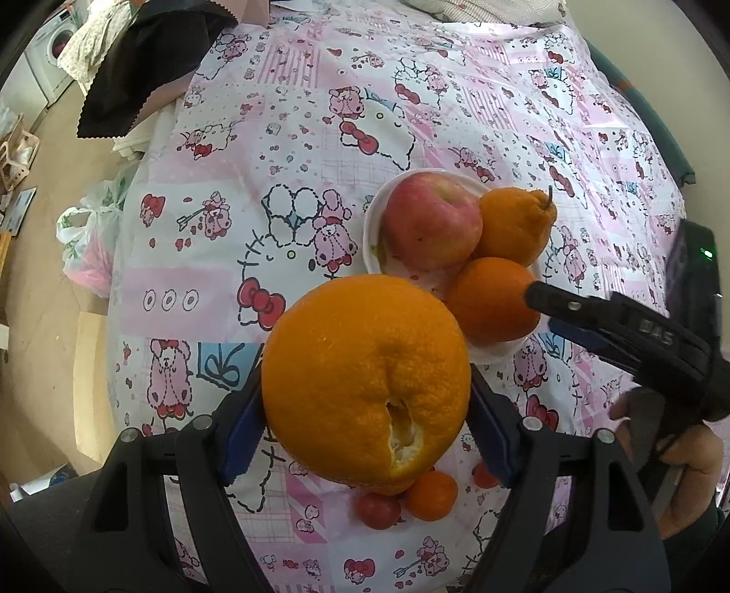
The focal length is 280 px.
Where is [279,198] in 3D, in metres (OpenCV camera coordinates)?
(-0.078, -0.084, 0.235)

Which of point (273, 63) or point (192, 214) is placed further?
point (273, 63)

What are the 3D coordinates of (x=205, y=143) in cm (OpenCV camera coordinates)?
(-17.1, -15.9, 23.3)

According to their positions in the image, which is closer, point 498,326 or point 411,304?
point 411,304

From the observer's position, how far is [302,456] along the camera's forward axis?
82 millimetres

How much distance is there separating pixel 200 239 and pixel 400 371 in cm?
20.7

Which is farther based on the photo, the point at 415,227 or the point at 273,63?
the point at 273,63

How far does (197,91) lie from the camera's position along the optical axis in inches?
9.43

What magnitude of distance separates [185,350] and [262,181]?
162 mm

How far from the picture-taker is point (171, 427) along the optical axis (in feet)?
0.508

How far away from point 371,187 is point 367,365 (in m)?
0.223

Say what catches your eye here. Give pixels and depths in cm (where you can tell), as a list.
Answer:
- bumpy stemmed tangerine (515, 223): 20.8 cm
- white plate (371, 228): 23.0 cm
- round orange (490, 298): 19.5 cm
- plastic bag (86, 246)
- red apple (432, 219): 19.4 cm
- big orange (367, 383): 7.9 cm

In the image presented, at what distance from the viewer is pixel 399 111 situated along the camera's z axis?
320mm

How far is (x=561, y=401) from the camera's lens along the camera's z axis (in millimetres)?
242

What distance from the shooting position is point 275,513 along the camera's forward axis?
0.159 meters

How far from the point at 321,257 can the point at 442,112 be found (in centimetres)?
30.2

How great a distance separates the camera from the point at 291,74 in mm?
285

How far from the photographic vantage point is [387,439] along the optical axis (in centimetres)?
7.9
